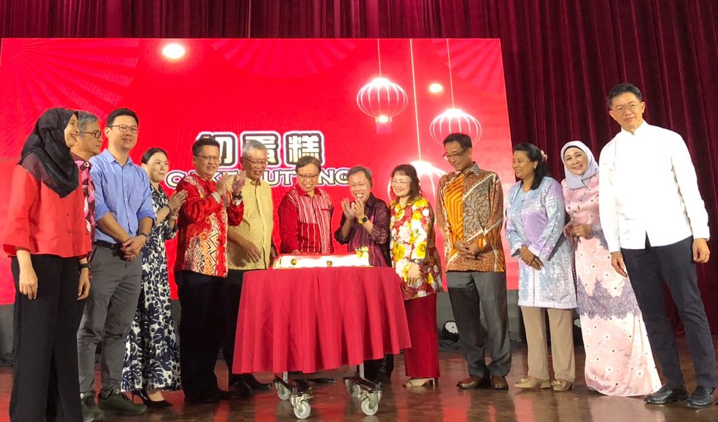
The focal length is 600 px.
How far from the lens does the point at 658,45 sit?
655 centimetres

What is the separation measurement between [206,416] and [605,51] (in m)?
5.70

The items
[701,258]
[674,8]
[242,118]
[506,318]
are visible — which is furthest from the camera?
[674,8]

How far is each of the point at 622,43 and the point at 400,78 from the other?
2.69 meters

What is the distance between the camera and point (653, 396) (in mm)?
2771

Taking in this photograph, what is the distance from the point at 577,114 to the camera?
6.41 meters

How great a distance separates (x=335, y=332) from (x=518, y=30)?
492 cm

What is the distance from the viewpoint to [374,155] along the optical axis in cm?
550

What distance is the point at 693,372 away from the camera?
11.8ft

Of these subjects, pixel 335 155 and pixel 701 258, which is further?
pixel 335 155

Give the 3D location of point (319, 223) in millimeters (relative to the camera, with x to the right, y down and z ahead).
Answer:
(-240, 76, 3656)

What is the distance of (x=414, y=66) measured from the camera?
222 inches

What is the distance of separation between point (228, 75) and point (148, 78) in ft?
2.29

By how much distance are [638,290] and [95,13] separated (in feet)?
18.6

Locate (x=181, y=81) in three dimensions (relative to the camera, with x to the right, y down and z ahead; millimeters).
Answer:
(-1592, -1160, 5422)

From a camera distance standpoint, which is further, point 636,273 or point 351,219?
point 351,219

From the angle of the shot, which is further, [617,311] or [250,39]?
[250,39]

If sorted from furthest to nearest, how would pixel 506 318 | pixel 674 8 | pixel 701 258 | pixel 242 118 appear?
pixel 674 8, pixel 242 118, pixel 506 318, pixel 701 258

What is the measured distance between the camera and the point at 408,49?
5641 mm

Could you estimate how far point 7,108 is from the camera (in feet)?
17.0

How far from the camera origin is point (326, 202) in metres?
3.75

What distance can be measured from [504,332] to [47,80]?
4.42 metres

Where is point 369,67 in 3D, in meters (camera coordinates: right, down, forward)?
(0.10, -1.33, 5.61)
